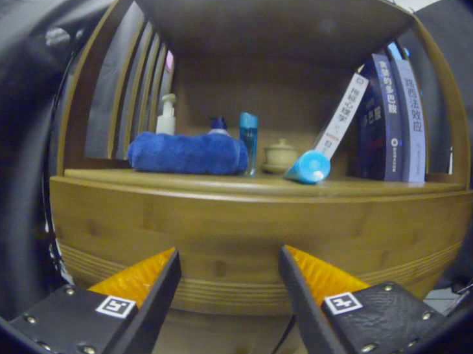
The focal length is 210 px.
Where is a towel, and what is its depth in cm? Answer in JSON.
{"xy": [187, 153], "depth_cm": 27.5}
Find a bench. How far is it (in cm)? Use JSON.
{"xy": [394, 188], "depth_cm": 16.8}
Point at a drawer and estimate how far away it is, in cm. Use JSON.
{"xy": [258, 233], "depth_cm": 15.5}
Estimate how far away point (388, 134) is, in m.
0.277
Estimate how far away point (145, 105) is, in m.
0.376
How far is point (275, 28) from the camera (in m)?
0.366
